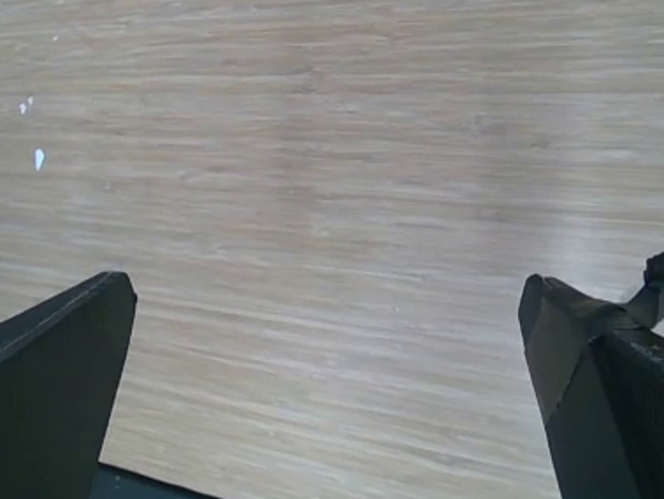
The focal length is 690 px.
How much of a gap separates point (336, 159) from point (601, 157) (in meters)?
0.15

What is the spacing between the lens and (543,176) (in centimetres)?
35.6

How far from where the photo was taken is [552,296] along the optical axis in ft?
0.45

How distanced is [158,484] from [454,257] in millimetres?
274

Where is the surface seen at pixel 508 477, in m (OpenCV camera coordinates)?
(0.097, 0.125, 0.384)

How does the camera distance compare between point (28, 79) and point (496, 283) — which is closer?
point (496, 283)

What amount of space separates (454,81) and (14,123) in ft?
1.13

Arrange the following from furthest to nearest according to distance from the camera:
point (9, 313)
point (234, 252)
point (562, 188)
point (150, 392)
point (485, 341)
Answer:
point (9, 313)
point (150, 392)
point (234, 252)
point (485, 341)
point (562, 188)

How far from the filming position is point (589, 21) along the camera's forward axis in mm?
337

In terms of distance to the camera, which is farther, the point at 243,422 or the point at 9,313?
the point at 9,313

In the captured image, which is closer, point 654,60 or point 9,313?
point 654,60

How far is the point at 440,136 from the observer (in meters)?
0.38

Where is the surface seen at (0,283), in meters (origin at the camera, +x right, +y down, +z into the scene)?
(-0.263, 0.027, 0.547)

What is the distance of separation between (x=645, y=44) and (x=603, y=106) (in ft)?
0.11

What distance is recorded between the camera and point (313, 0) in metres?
0.40

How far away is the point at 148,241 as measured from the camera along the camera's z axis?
477 millimetres

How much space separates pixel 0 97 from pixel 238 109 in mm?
219

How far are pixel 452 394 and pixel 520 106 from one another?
164 mm

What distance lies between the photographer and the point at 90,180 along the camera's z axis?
0.49 metres

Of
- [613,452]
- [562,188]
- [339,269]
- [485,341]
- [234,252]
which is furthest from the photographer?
[234,252]

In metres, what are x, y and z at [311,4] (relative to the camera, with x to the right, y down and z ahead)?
(-0.012, -0.146, 0.402)

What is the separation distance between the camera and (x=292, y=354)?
43.6 cm

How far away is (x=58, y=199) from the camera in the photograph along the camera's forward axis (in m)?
0.51
